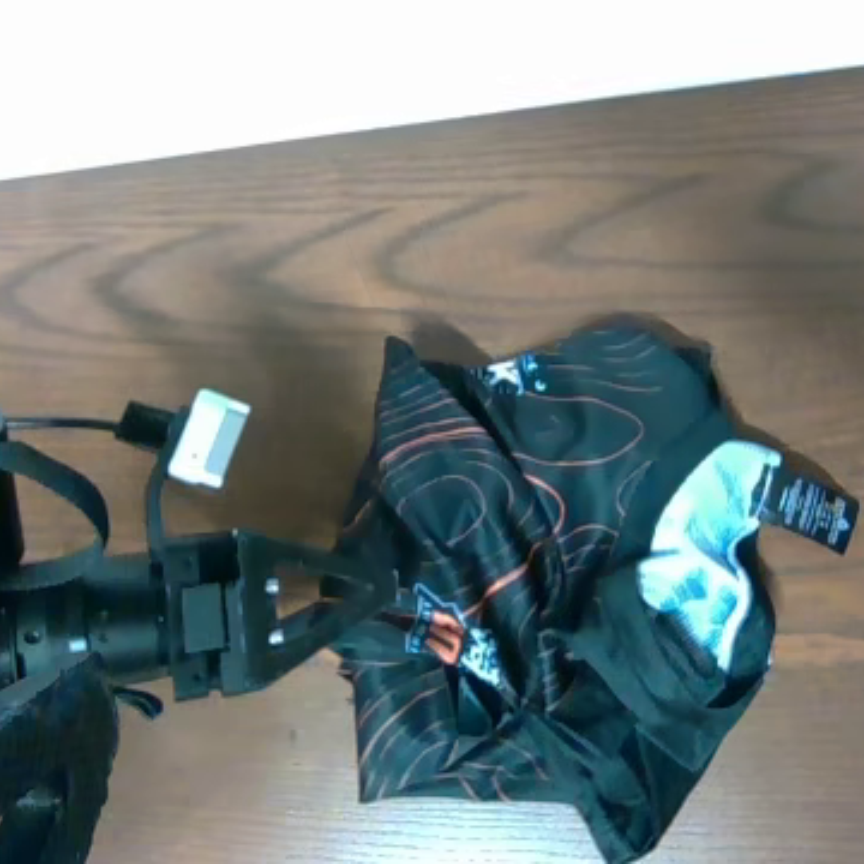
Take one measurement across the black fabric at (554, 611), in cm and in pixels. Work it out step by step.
True span ≈ 23.8 cm
Opposite edges: (554, 346), (554, 800)
Span in the image = 800 - 346 = 454 px
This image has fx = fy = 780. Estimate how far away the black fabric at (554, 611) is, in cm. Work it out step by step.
Depth = focal length · true span / span in the image = 780 · 23.8 / 454 = 40.9 cm
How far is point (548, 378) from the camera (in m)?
0.434
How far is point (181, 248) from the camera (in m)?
0.534
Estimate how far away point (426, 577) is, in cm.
39.9
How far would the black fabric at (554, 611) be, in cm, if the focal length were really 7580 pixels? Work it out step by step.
Depth = focal length · true span / span in the image = 7580 · 23.8 / 454 = 397.4 cm
